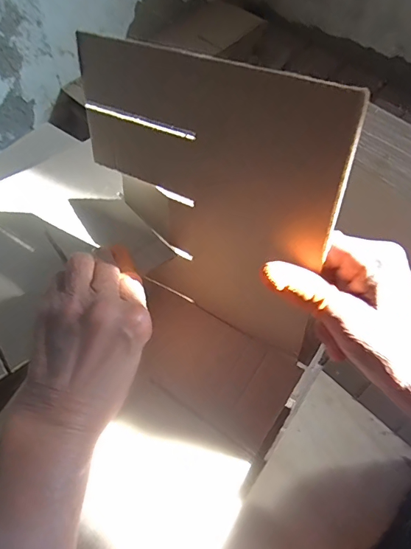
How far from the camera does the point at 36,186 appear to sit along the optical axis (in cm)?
40.5

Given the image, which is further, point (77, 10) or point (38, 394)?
point (77, 10)

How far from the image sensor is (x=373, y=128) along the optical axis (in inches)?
19.32

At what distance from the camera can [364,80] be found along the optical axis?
766 mm

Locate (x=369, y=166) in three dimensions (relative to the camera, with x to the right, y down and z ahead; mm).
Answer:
(180, -119, 455)

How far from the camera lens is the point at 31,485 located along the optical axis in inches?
8.83

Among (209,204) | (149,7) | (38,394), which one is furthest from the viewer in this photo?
(149,7)

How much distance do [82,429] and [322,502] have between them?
0.28m

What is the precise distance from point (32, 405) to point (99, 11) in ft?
2.16

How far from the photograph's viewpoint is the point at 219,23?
0.74 metres

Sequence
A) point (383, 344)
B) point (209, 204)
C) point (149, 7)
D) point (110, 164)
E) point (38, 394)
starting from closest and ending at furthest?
point (383, 344) < point (38, 394) < point (209, 204) < point (110, 164) < point (149, 7)

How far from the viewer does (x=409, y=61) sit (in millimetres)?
722

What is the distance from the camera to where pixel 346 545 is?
1.270ft

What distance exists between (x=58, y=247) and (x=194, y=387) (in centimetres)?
16.4

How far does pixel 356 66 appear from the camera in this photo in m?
0.76

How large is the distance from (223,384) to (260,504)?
0.15 meters

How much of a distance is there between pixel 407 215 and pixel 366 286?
0.799 feet

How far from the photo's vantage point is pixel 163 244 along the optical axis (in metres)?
0.34

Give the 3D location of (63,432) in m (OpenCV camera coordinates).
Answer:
(-0.084, 0.093, 0.244)

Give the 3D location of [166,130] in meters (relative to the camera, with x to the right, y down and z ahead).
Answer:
(-0.026, -0.095, 0.274)

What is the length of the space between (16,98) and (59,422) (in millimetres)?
599

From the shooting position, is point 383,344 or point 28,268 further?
point 28,268

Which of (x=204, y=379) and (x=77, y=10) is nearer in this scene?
(x=204, y=379)
